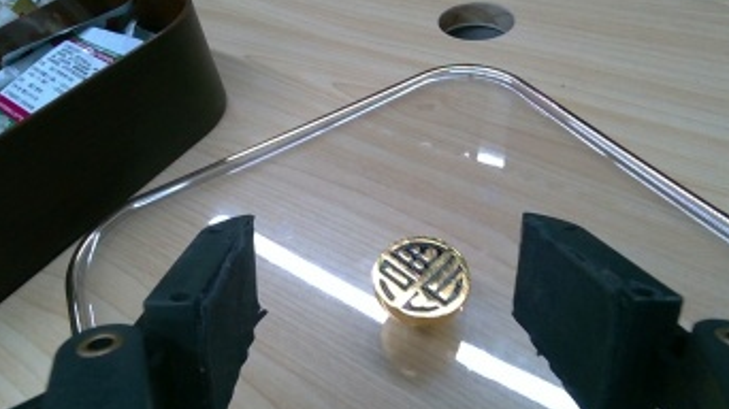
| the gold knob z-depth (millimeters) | 158 |
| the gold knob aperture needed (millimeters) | 32 |
